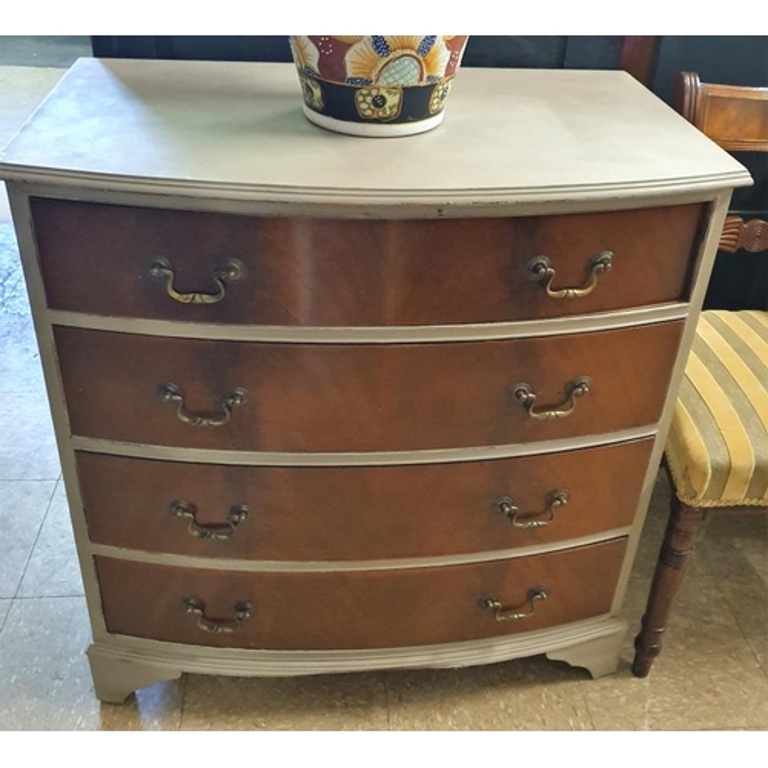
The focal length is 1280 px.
Q: Depth to the bottom drawer @ [358, 599], please. In metres, please.
A: 1.76 meters
Q: How far into the scene is the turned wooden chair leg @ [665, 582], counting from the camera? In metres, please.
A: 1.84 meters
Q: Can you estimate how far the bottom drawer @ [358, 599] is from the turned wooden chair leg @ [665, 582]? In metres, please.
A: 0.45 meters
Q: Of the spot at pixel [710, 575] and the top drawer @ [354, 263], which lies nearer to the camera?
A: The top drawer @ [354, 263]
Q: How far is the decorative ceramic bowl @ [377, 80] from the top drawer @ [354, 263]? In metres, please.
A: 0.22 meters
Q: Need depth of the decorative ceramic bowl @ [377, 80] from the camera. In metres, please.
A: 1.52 meters
Q: Camera distance of the spot at pixel [406, 266]? In metres, please.
A: 1.49 meters
